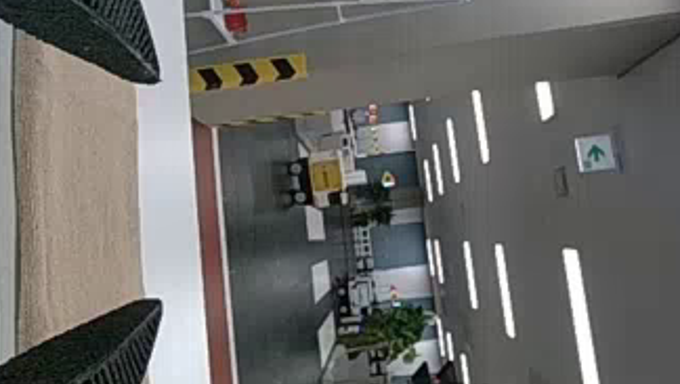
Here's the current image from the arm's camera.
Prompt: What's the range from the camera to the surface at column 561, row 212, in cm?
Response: 406.6 cm

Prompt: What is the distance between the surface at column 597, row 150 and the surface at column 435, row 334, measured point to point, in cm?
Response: 609.7 cm

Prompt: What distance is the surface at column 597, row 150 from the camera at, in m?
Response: 2.959 m

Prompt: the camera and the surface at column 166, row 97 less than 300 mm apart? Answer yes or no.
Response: no

